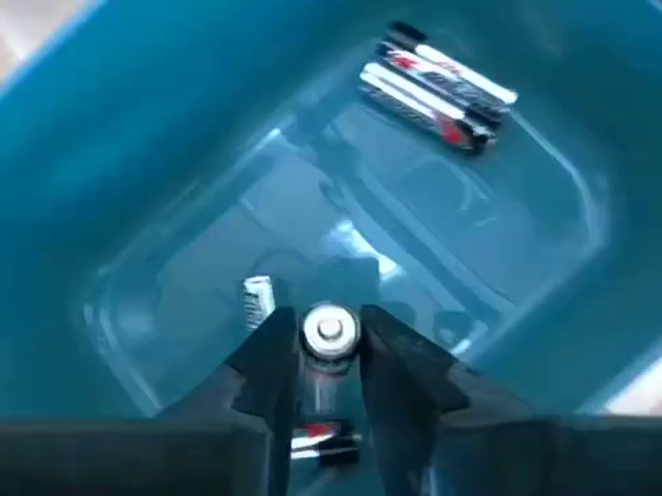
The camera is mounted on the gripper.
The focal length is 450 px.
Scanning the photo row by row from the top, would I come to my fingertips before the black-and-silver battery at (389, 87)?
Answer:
no
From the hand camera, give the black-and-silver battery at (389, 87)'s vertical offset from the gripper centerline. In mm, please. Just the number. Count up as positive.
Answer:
55
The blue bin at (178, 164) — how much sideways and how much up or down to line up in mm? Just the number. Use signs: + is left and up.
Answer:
[47, 29]
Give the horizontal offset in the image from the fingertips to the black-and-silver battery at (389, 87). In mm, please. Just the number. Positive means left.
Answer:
-27
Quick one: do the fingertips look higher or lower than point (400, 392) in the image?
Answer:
higher
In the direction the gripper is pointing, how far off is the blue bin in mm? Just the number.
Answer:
66
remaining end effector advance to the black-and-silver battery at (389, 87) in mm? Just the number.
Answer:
68
